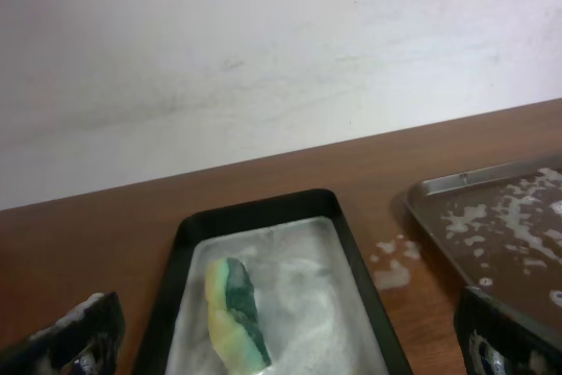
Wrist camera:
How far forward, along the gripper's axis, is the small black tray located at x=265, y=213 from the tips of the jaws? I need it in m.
approx. 0.29 meters
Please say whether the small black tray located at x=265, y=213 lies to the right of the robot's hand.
nope
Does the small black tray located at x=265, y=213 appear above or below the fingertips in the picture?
above
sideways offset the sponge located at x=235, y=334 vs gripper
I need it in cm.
4 centimeters to the left
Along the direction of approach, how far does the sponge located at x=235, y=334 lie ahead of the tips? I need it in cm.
approx. 10 centimeters
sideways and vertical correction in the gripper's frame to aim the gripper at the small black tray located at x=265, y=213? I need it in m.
0.03 meters to the left; 0.14 meters down
